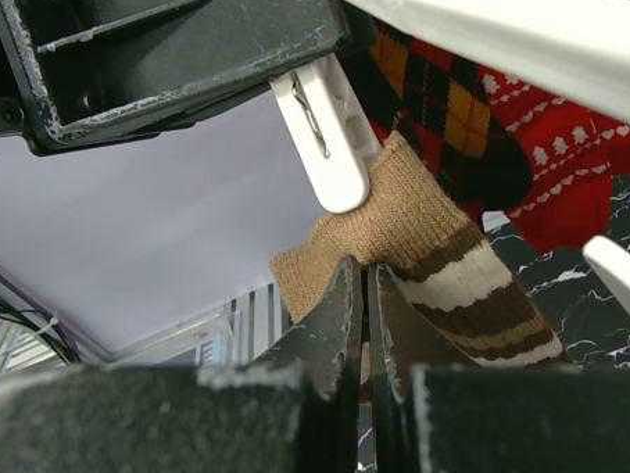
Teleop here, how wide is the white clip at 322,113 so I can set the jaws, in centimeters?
2.0

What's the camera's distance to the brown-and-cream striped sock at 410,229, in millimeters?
138

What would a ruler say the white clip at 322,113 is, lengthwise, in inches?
1.4

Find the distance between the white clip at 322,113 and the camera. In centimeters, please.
13.6

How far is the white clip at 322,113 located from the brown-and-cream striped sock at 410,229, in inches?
1.4

